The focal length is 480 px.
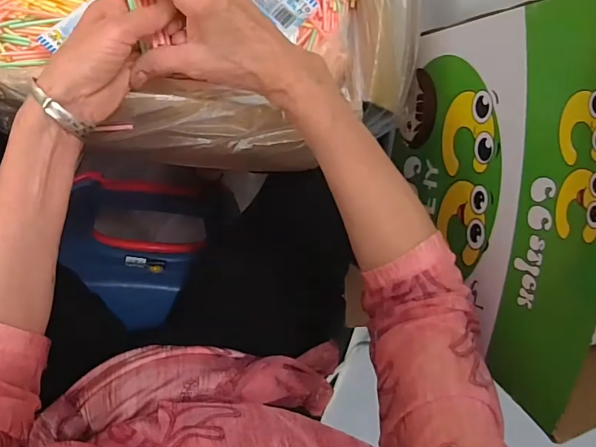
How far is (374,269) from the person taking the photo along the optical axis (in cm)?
37.4

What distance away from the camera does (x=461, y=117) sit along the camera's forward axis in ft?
1.437

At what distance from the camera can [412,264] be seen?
354mm

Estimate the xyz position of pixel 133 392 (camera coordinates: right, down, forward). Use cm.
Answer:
(-12.6, 14.5, 36.3)

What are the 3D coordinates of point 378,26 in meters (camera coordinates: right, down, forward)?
(0.084, -0.171, 0.407)

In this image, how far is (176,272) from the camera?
581mm

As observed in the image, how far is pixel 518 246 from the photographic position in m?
0.361

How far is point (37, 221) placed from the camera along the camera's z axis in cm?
28.6

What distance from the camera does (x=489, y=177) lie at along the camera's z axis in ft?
1.318

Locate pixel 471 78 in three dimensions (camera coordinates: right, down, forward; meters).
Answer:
(0.178, -0.127, 0.426)

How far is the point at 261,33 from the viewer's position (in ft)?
1.022

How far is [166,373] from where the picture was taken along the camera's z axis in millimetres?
383
